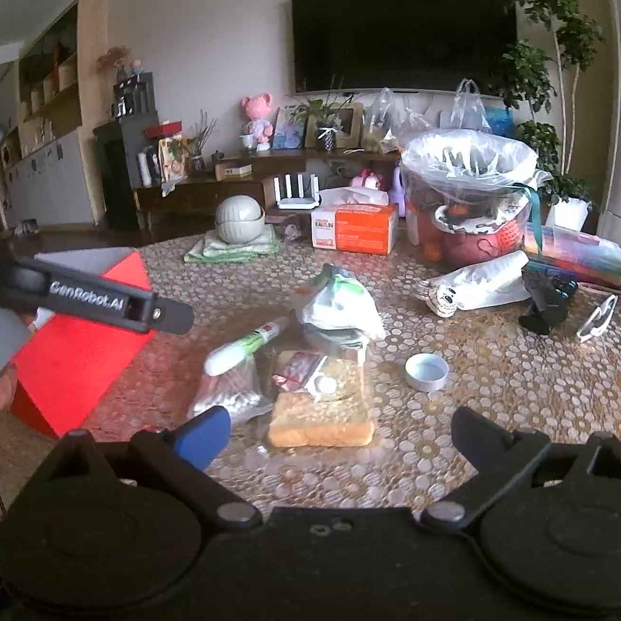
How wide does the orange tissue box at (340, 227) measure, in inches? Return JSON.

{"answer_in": 3.0}

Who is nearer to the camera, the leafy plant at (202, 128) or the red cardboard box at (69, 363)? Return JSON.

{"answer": "red cardboard box"}

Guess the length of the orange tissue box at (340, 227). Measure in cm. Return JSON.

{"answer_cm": 14.0}

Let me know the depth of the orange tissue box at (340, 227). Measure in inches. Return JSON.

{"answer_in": 22.1}

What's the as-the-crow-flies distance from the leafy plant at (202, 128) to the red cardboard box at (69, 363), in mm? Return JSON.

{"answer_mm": 2449}

